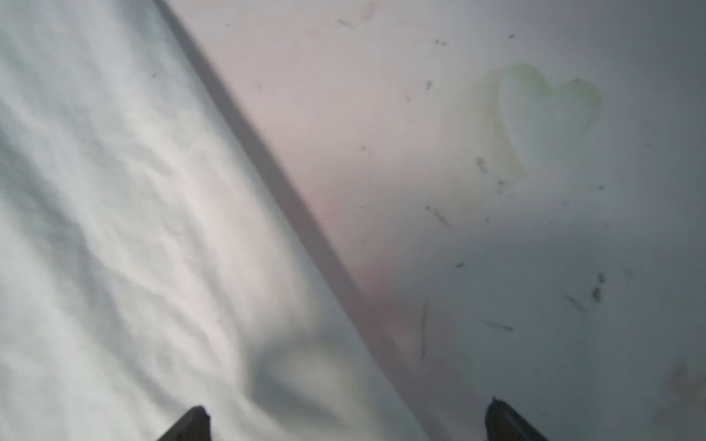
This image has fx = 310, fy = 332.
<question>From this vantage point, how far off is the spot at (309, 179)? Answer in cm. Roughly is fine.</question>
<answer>About 11 centimetres.</answer>
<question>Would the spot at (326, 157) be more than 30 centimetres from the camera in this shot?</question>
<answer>No.</answer>
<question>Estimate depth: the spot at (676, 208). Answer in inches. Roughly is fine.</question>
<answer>About 4 inches.</answer>
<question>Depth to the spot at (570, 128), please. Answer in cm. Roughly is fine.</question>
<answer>About 11 centimetres.</answer>
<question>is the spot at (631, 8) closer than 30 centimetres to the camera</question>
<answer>Yes.</answer>
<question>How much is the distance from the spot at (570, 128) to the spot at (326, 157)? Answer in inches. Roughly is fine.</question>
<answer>About 3 inches.</answer>
